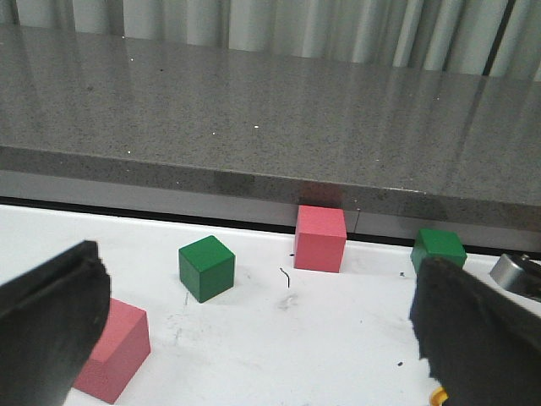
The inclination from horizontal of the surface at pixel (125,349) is 89°.
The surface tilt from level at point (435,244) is 2°.
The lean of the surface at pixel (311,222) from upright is 90°.
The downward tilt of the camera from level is 34°.
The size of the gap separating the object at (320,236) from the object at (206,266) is 8.3 centimetres.
